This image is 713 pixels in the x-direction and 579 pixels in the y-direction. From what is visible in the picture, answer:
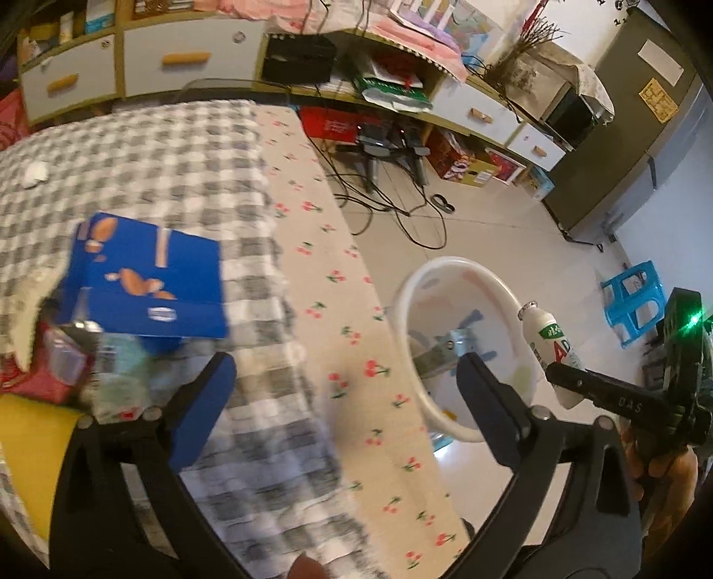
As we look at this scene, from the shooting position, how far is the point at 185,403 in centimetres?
7.1

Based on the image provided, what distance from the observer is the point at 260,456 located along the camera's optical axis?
127 millimetres

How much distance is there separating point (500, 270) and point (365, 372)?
0.81m

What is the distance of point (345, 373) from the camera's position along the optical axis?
0.18 m

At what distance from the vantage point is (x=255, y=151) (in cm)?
25.0

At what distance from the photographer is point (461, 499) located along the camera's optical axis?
40.6cm

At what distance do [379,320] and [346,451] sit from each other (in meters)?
0.10

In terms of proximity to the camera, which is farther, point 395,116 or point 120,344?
point 395,116

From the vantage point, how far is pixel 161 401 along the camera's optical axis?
0.400 ft

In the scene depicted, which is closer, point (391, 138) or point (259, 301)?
point (259, 301)

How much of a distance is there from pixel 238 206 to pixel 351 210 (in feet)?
1.72

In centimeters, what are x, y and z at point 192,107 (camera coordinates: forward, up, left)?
(26.0, 22.3, 19.6)

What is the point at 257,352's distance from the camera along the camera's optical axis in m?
0.16

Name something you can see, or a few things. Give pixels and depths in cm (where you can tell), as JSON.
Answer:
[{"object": "bottle", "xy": [550, 344], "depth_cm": 19.0}, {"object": "table", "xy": [155, 156], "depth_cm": 20.6}, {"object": "blue flattened carton", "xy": [147, 285], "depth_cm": 12.0}, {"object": "blue stool", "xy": [632, 302]}, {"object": "crumpled white tissue", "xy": [36, 174]}]

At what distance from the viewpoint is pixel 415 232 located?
0.75m

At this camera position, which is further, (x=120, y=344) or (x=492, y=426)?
(x=120, y=344)

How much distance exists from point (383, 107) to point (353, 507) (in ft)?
2.92

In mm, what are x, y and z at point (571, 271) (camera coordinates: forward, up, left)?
(1078, 44, -1198)
